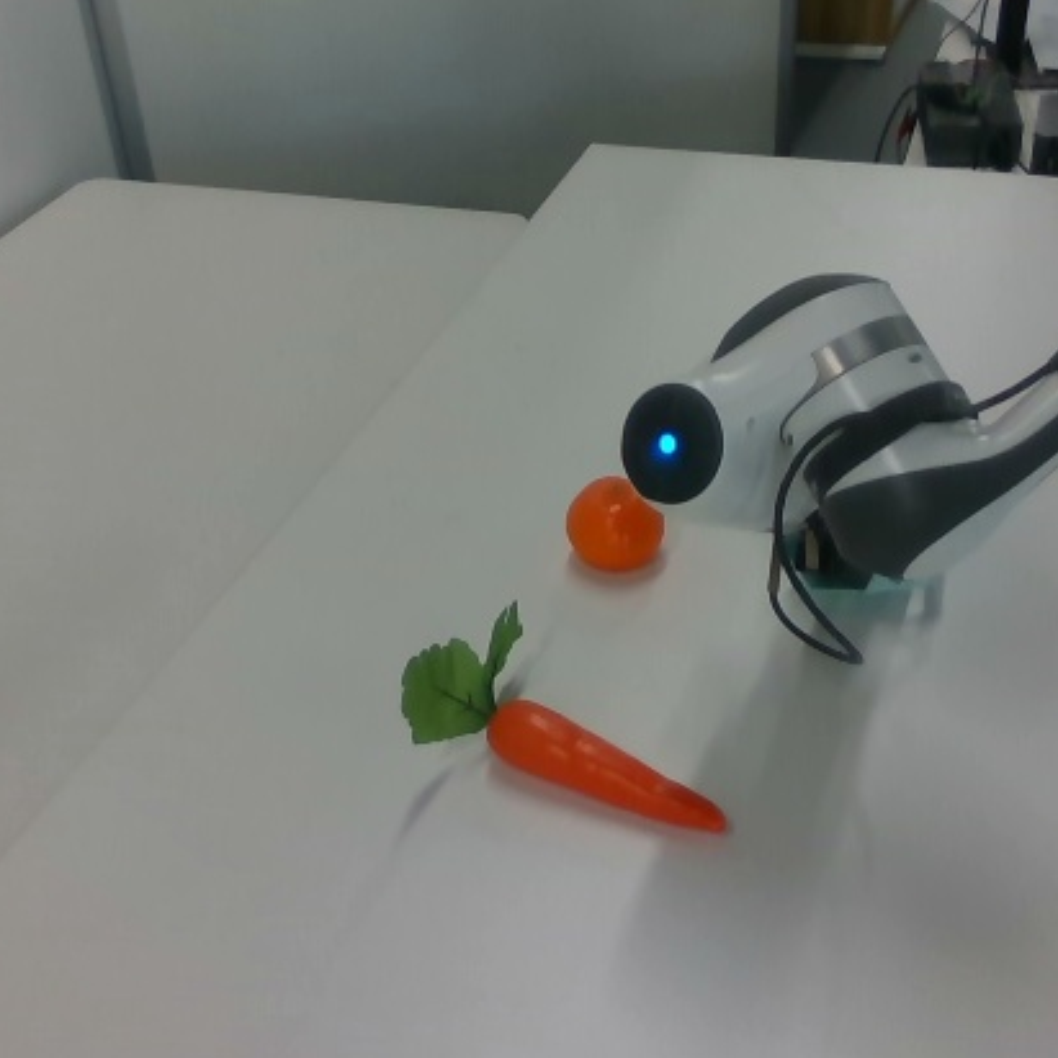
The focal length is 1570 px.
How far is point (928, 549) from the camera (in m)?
0.84
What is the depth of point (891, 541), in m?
0.84
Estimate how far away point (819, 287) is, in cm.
87.5
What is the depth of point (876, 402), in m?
0.84
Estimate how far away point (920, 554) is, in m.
0.84
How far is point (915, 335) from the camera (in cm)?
86.8
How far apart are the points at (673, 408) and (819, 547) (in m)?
0.27
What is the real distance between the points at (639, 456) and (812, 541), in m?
0.25
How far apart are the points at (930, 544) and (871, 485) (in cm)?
4.4
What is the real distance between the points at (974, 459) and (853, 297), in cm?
11.3
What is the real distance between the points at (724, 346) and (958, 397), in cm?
13.6
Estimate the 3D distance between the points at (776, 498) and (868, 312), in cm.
12.2
